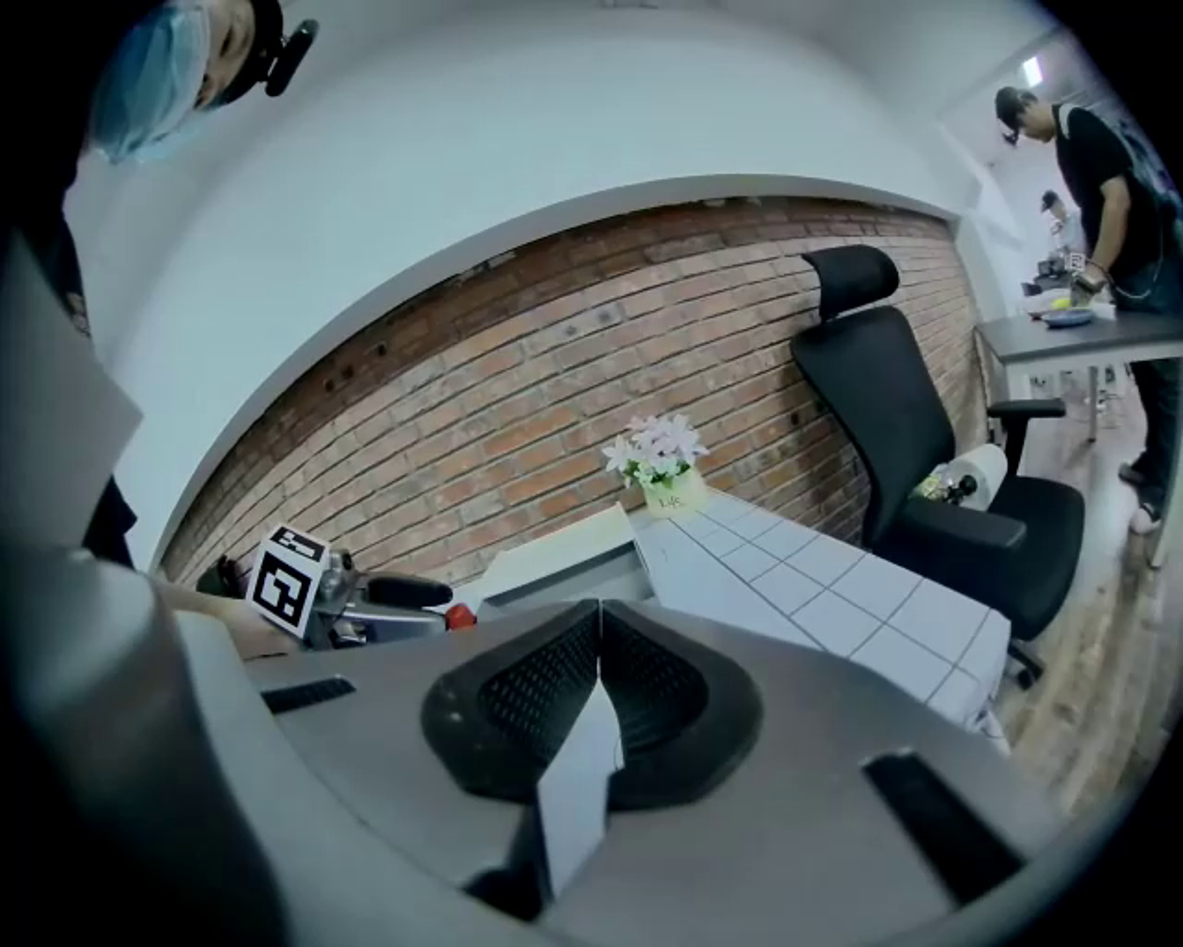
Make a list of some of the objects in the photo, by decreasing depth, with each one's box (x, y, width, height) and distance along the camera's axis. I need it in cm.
potted pink flower: [603, 414, 105, 104], 46.5 cm
red object: [445, 603, 32, 28], 25.6 cm

